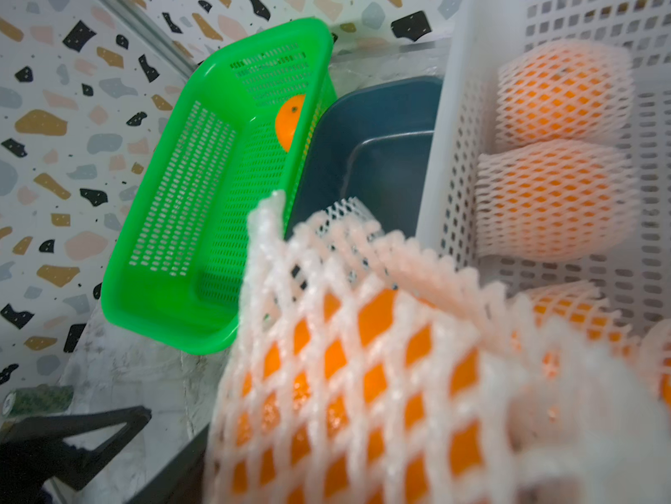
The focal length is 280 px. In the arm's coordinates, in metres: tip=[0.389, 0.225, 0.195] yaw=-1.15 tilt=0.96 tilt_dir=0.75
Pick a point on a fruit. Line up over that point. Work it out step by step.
Fruit: pixel (289, 114)
Where the gripper would land: (452, 397)
Offset right in the image ~ -0.150 m
Offset up in the image ~ 0.293 m
Image right, in the arm's axes = (cos(yaw), sin(yaw)) = (cos(-1.15), sin(-1.15)) = (0.408, -0.913)
Image up, in the arm's axes = (-sin(yaw), cos(yaw)) = (0.913, 0.408)
Move = offset right * image right + offset up * image up = -0.150 * (0.408, -0.913) + 0.293 * (0.913, 0.408) = (0.206, 0.256) m
Goal = tip + move = (0.389, 0.225) + (0.206, 0.256) = (0.595, 0.481) m
Length of the move = sqrt(0.206**2 + 0.256**2) = 0.329 m
Lined up already (within 0.02 m)? 0.329 >= 0.02, so no
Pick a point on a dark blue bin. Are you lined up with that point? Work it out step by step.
Dark blue bin: pixel (373, 135)
Where the gripper would land: (452, 397)
Offset right in the image ~ -0.060 m
Offset up in the image ~ 0.271 m
Image right, in the arm's axes = (cos(yaw), sin(yaw)) = (cos(-1.15), sin(-1.15)) = (0.408, -0.913)
Image up, in the arm's axes = (-sin(yaw), cos(yaw)) = (0.913, 0.408)
Move = offset right * image right + offset up * image up = -0.060 * (0.408, -0.913) + 0.271 * (0.913, 0.408) = (0.223, 0.165) m
Goal = tip + move = (0.389, 0.225) + (0.223, 0.165) = (0.612, 0.390) m
Length of the move = sqrt(0.223**2 + 0.165**2) = 0.277 m
Lined up (within 0.02 m)? 0.277 >= 0.02, so no
